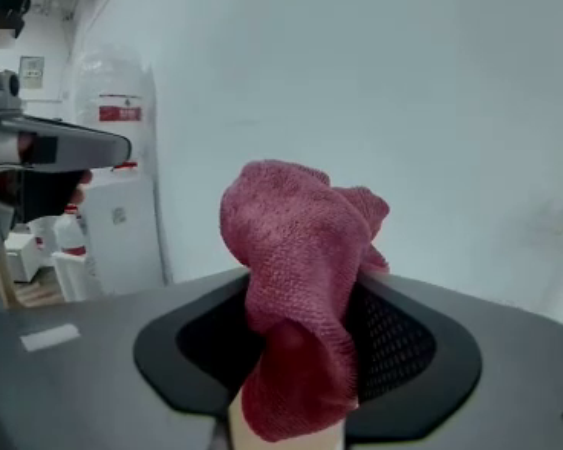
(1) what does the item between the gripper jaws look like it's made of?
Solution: It looks like soft, textured fabric, similar to terry or microfiber.
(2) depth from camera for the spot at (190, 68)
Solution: 24.5 in
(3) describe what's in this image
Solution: A crumpled reddish cloth hangs between the black gripper jaws over a grey surface, with a pale wall behind and another device plus some white containers off to the left.
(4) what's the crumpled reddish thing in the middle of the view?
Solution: It's a cloth, probably a small towel.
